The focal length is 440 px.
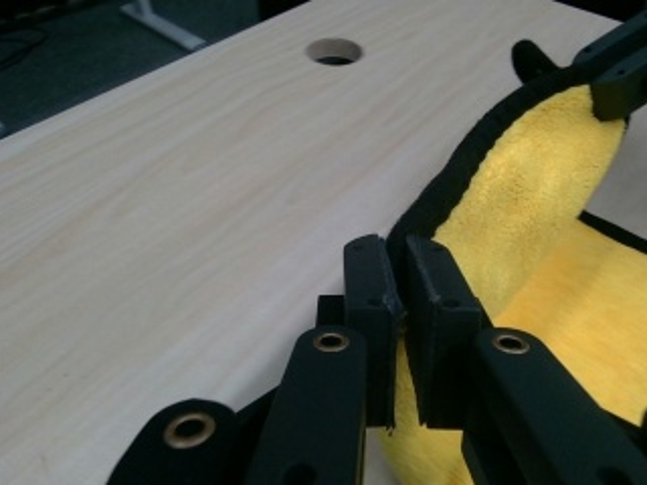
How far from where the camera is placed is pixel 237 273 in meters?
0.230

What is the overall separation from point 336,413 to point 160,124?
0.299m

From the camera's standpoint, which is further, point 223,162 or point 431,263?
point 223,162

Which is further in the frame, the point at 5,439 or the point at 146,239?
the point at 146,239

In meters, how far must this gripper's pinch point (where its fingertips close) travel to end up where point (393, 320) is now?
0.037

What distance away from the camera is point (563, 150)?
0.176 m

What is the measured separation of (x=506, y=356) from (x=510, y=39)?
0.418 metres

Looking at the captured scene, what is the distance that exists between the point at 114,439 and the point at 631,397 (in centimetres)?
21.7

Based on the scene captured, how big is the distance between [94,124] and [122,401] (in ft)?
0.674

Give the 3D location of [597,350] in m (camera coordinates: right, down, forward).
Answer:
(0.128, 0.050, 0.195)

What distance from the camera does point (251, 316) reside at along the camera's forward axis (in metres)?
0.214

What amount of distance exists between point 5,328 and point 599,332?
0.279 m

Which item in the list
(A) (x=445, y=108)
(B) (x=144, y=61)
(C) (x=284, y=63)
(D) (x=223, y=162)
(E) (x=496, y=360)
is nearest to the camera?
(E) (x=496, y=360)

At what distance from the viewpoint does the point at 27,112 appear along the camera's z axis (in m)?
1.521

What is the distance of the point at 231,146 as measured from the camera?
296 millimetres

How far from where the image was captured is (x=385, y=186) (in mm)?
271

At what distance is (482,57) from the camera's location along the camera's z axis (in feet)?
1.230

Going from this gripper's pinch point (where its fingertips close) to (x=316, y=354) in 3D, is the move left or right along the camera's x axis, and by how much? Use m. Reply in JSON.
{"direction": "left", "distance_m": 0.019}

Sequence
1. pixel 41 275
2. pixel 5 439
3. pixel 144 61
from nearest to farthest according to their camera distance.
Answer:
1. pixel 5 439
2. pixel 41 275
3. pixel 144 61

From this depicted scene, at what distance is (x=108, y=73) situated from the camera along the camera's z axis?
1673 mm

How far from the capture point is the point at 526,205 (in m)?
0.168

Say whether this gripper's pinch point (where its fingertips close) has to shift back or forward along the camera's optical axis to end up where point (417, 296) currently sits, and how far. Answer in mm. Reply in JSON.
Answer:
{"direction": "back", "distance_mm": 26}

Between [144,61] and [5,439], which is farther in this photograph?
[144,61]

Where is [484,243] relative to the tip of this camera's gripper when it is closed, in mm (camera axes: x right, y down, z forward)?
(42, -7, 46)

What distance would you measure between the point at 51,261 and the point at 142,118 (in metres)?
0.127

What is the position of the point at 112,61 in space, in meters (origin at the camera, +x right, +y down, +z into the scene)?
(-0.804, -0.692, 1.730)

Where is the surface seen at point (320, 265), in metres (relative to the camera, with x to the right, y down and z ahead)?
(-0.001, 0.012, 0.233)
